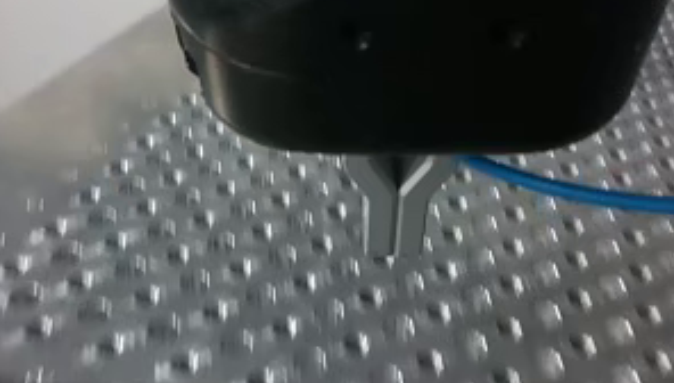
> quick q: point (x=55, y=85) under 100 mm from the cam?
No.
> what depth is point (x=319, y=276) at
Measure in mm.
The camera is 207 mm from point (x=319, y=276).
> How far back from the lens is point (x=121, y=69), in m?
Approximately 0.317 m.
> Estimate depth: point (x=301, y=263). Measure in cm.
Estimated at 21.1 cm.
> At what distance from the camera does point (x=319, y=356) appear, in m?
0.180 m, roughly.
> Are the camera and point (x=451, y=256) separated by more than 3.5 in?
Yes.
